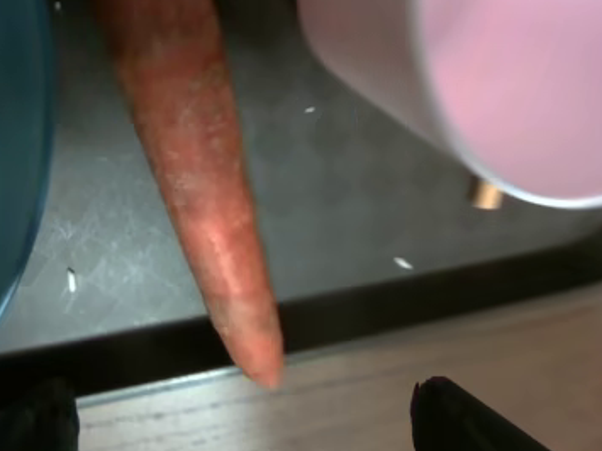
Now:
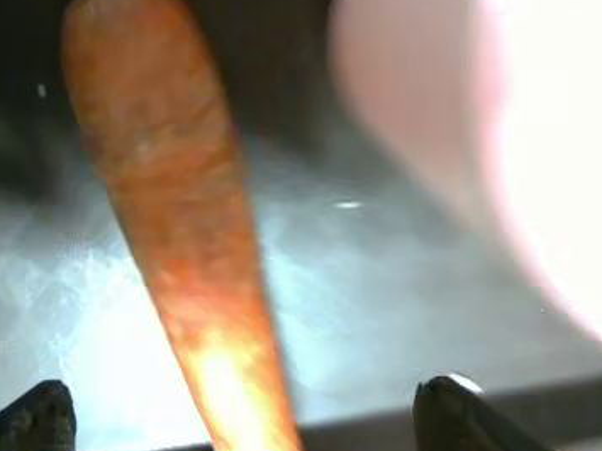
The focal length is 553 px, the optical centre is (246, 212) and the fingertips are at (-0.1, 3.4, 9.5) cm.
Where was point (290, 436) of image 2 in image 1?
[268, 294]
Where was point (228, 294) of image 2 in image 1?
[222, 169]
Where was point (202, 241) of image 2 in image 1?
[202, 123]
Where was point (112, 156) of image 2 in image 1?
[132, 51]
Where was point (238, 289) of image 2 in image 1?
[230, 165]
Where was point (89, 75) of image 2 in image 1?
out of view
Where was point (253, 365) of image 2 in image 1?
[241, 230]
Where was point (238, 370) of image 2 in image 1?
[228, 234]
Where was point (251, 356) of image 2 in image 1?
[240, 223]
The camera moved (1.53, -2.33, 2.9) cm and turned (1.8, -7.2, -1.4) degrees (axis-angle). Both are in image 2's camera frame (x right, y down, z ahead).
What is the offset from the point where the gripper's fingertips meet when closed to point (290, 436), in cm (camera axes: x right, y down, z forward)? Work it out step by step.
Match in image 1: (268, 294)
Lens distortion: small
Without the rotation = (268, 294) rotated by (-1.8, 7.2, 1.4) degrees = (336, 314)
Disparity in y = 314 − 436 = -122 px
Pixels from centre = 314 − 212 = 102 px
Depth = (focal length × move down − pixels from centre × move ahead) ÷ disparity = (553 × (-2.33) − 102 × 2.9) ÷ (-122) = (-1288.49 − 295.8) ÷ (-122) = -1584.29 ÷ (-122) = 13.0 cm
Right of the camera = (x − centre x) × depth ÷ focal length = (290 − 246) × 13.0 ÷ 553 = 1.0 cm
Down from the camera = (y − centre y) × depth ÷ focal length = (436 − 212) × 13.0 ÷ 553 = 5.3 cm
Offset = (right, down, depth) − fingertips = (1.0, 5.3, 13.0) − (-0.1, 3.4, 9.5) = (1.1, 1.9, 3.5) cm
Between the fingers? no
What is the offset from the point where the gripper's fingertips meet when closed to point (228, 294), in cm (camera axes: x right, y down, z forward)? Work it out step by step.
Match in image 1: (222, 169)
Lens distortion: small
Without the rotation = (222, 169) rotated by (-1.8, 7.2, 1.4) degrees = (292, 187)
Disparity in y = 187 − 294 = -107 px
Pixels from centre = 187 − 212 = -25 px
Depth = (focal length × move down − pixels from centre × move ahead) ÷ disparity = (553 × (-2.33) − (-25) × 2.9) ÷ (-107) = (-1288.49 − (-72.5)) ÷ (-107) = -1215.99 ÷ (-107) = 11.4 cm
Right of the camera = (x − centre x) × depth ÷ focal length = (228 − 246) × 11.4 ÷ 553 = -0.4 cm
Down from the camera = (y − centre y) × depth ÷ focal length = (294 − 212) × 11.4 ÷ 553 = 1.7 cm
Offset = (right, down, depth) − fingertips = (-0.4, 1.7, 11.4) − (-0.1, 3.4, 9.5) = (-0.3, -1.7, 1.9) cm
Between the fingers? no
